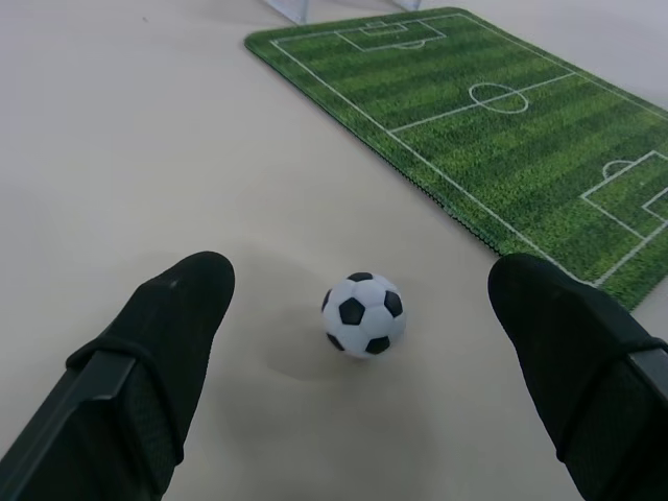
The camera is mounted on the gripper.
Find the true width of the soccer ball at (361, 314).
2.2 centimetres

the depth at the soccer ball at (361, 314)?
10.9 centimetres

